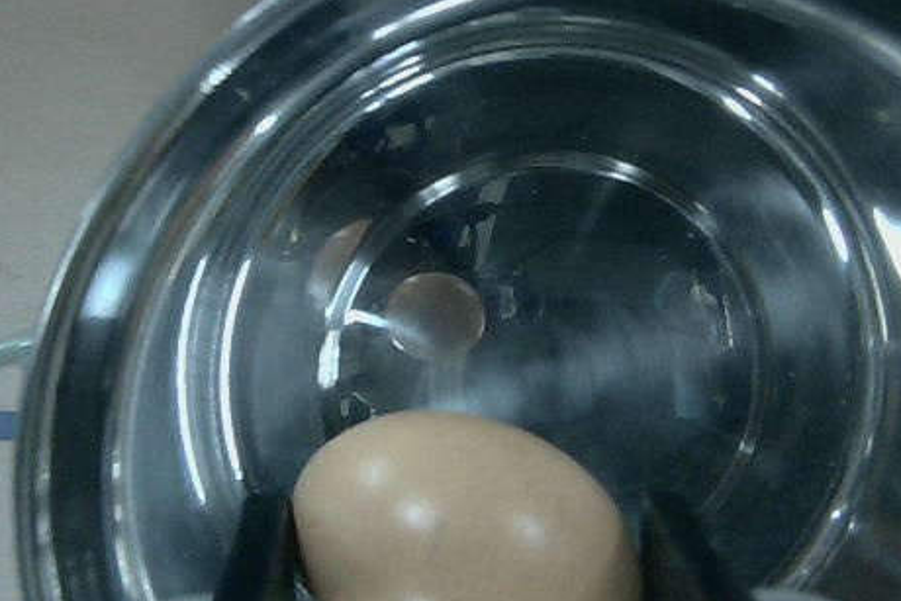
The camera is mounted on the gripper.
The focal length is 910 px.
wrist cam: the egg seen at column 465, row 537 above or below the jaws' center line, how far

up 11 millimeters

Need depth of the egg seen at column 465, row 537 from the camera.

138 millimeters

